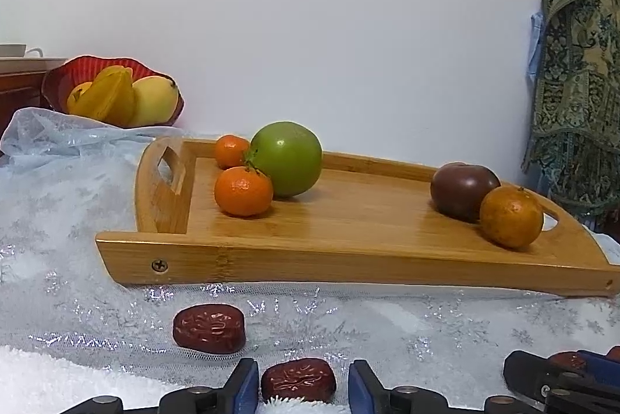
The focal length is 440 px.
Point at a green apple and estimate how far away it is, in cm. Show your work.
Position in the image: (284, 150)
Edges: (266, 126), (311, 187)
Span in the image = sqrt((311 - 266)**2 + (187 - 126)**2) = 76 px
Physical span ~ 5.8 cm
Depth = focal length * physical span / span in the image = 440 * 5.8 / 76 = 33.6 cm
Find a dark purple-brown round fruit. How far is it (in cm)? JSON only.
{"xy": [459, 184], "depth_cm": 35.8}
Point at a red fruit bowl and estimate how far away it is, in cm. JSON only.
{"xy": [83, 69], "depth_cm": 57.7}
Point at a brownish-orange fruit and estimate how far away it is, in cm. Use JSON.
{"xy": [510, 213], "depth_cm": 30.7}
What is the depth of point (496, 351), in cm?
21.3
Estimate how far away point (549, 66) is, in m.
0.741
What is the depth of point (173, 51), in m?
0.682
